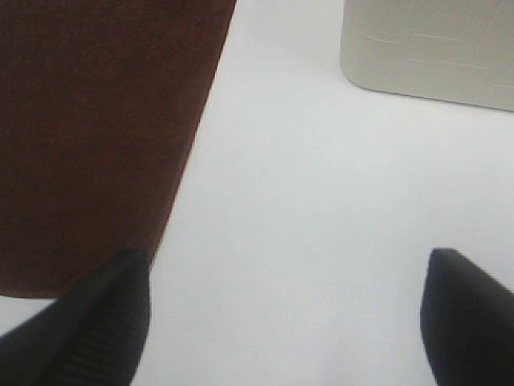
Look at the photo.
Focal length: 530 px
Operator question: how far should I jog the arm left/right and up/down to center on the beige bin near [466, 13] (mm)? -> right 123mm and up 32mm
